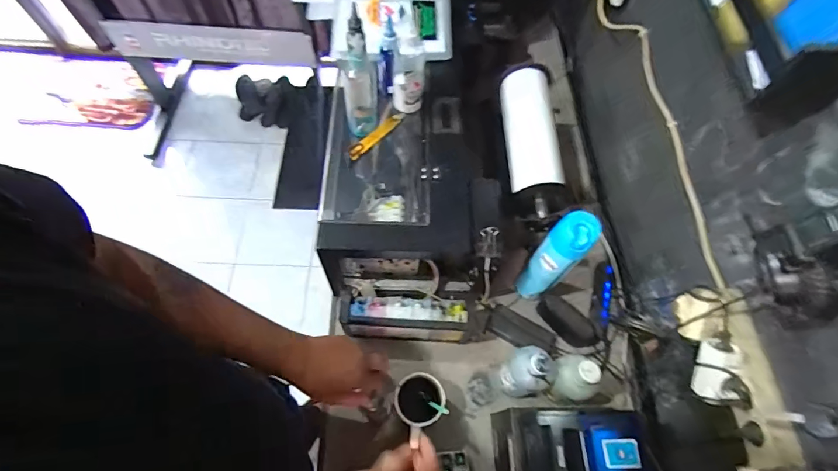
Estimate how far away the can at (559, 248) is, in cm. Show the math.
Edge pixels: (592, 213), (522, 297)
Physical size ≈ 19.7 cm
Size in pixels = √((592 − 522)² + (297 − 213)²) = 109 px
Focal length ≈ 420 px
Depth = focal length × physical size / size in pixels = 420 × 19.7 / 109 = 75.9 cm
